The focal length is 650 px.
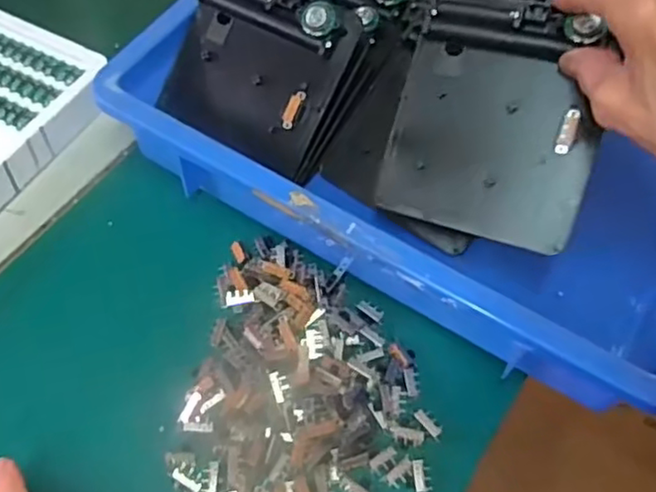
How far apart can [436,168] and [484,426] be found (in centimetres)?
14.8

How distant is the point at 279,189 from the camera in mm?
352

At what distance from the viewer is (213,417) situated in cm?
35.4

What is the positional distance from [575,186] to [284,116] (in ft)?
0.57

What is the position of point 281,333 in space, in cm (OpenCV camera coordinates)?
(-2.7, 5.0, 37.5)

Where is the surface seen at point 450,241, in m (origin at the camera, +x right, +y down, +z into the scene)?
(0.076, -0.003, 0.414)

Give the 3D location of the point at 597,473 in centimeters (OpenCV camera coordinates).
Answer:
(43.4, 36.7, 109.6)

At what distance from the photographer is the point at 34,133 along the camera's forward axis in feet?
1.38

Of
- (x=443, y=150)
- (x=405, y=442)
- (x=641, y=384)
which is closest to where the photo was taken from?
(x=641, y=384)

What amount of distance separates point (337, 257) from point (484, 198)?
9.5 cm

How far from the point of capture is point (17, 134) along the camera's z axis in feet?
1.40

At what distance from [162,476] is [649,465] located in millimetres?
981

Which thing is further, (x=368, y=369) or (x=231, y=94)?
(x=231, y=94)

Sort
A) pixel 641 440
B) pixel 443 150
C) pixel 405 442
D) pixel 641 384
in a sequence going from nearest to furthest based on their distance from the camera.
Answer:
pixel 641 384 < pixel 405 442 < pixel 443 150 < pixel 641 440

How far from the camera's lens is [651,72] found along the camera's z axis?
281mm

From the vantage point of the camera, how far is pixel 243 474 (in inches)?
13.35

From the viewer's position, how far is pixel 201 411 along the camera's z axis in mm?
355

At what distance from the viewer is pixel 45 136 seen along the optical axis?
1.396 feet

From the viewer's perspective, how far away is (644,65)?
28.3 centimetres

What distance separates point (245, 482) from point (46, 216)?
0.716 ft

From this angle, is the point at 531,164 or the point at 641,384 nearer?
the point at 641,384

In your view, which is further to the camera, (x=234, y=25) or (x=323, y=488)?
(x=234, y=25)

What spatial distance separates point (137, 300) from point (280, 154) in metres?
0.13
